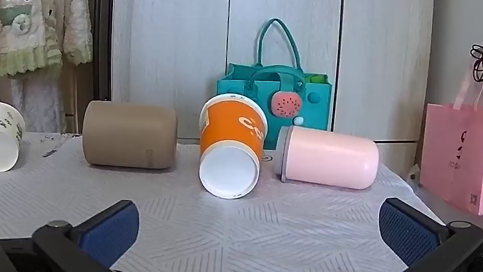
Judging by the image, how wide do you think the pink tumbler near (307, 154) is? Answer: 6.0 cm
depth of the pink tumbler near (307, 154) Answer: 41.0 cm
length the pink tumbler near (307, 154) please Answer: 11.7 cm
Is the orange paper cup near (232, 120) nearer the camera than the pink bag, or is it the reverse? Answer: The orange paper cup
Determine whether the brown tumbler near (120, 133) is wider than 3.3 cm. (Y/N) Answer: Y
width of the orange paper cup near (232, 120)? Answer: 6.6 cm
